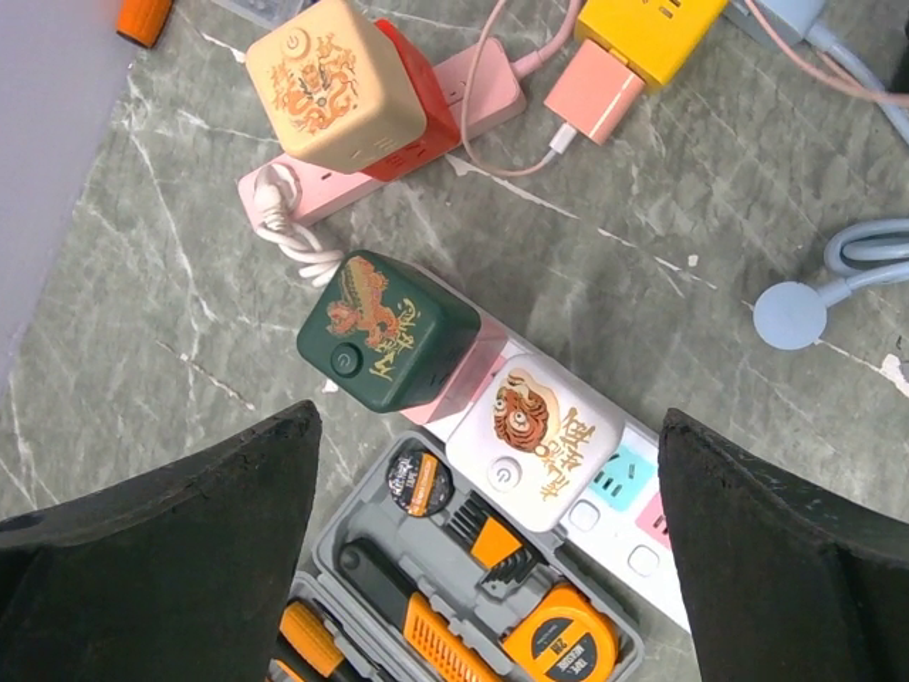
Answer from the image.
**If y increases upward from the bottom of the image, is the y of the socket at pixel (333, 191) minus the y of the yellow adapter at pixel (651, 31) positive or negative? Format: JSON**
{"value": "negative"}

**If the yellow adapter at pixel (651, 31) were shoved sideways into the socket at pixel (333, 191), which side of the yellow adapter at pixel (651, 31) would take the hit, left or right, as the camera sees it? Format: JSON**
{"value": "left"}

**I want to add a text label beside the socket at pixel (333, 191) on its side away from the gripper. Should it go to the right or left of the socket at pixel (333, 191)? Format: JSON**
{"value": "left"}

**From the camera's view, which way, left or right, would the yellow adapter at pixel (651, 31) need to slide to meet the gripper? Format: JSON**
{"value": "left"}

